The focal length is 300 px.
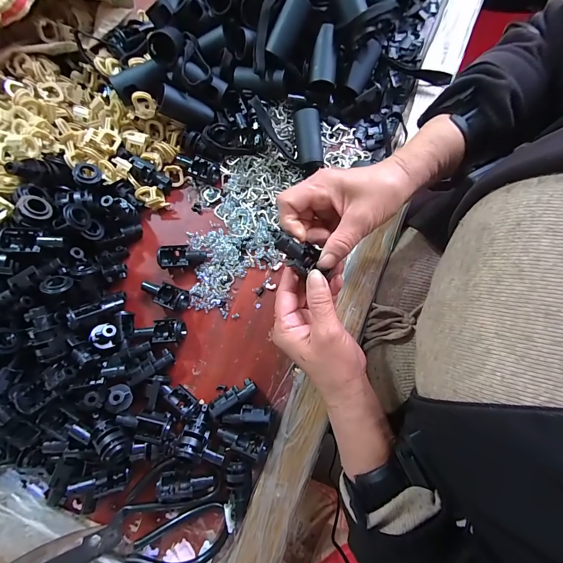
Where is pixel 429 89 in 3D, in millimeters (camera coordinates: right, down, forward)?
(186, -241, 381)

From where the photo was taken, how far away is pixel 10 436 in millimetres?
291

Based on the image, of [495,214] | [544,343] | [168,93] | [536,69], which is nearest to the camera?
[544,343]

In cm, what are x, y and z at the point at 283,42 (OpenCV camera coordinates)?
(0.2, -26.2, 33.4)

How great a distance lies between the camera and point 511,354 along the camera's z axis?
0.148 metres

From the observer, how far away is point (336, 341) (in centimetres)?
23.0

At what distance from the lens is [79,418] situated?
0.966 feet

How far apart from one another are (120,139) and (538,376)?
43.0cm

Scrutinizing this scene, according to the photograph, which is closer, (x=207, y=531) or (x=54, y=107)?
(x=207, y=531)

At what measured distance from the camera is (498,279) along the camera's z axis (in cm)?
16.2

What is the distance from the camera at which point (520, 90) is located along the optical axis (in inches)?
9.19

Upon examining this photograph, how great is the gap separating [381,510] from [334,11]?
48.6 cm

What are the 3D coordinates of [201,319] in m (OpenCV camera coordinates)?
(-0.092, 0.044, 0.348)

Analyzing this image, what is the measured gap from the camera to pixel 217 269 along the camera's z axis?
14.05 inches

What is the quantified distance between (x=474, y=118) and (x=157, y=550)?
0.496 meters

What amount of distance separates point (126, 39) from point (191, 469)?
1.665 ft

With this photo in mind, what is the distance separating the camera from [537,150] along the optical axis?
0.172m

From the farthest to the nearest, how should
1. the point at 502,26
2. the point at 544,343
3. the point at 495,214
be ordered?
the point at 502,26, the point at 495,214, the point at 544,343

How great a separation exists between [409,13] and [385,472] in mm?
542

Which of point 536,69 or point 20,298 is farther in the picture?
point 20,298

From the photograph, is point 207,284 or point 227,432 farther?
point 207,284

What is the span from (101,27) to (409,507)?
59.6 centimetres

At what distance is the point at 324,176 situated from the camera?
0.777ft
